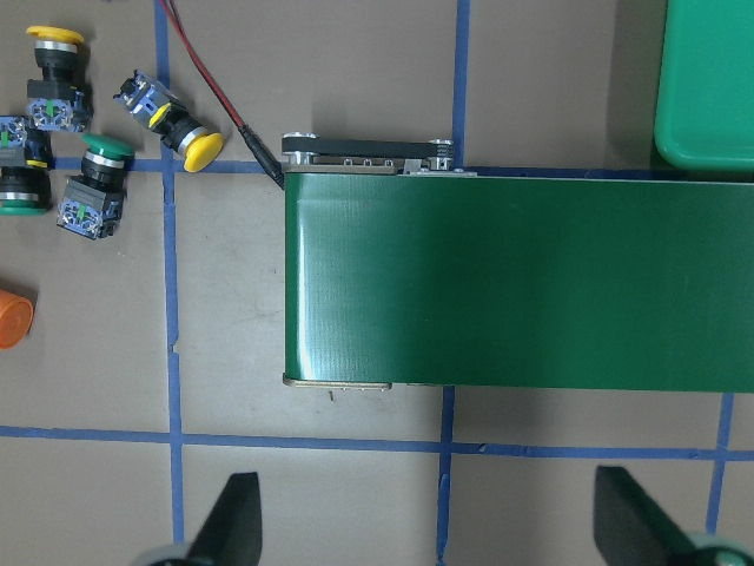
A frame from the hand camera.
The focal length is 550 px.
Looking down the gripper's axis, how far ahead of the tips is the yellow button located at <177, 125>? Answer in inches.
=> Close to 10.7in.
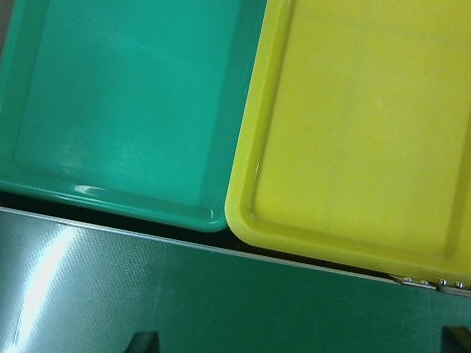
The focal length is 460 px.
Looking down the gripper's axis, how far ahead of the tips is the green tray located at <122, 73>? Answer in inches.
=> Close to 12.6in.
